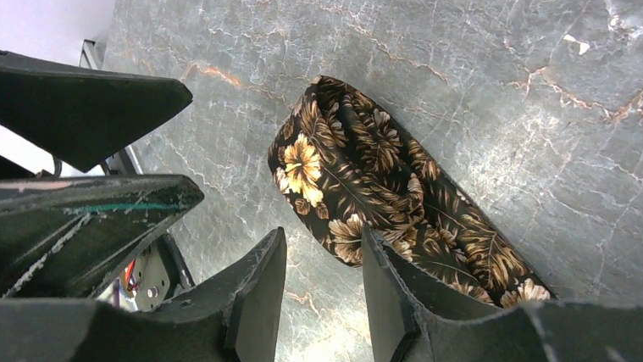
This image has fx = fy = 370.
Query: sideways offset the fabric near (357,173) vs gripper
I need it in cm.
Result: Right 1.4 cm
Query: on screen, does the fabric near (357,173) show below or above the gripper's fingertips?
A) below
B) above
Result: B)
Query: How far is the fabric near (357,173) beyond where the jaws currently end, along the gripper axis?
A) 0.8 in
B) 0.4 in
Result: A)
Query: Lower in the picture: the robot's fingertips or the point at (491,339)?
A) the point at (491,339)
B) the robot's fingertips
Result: A)
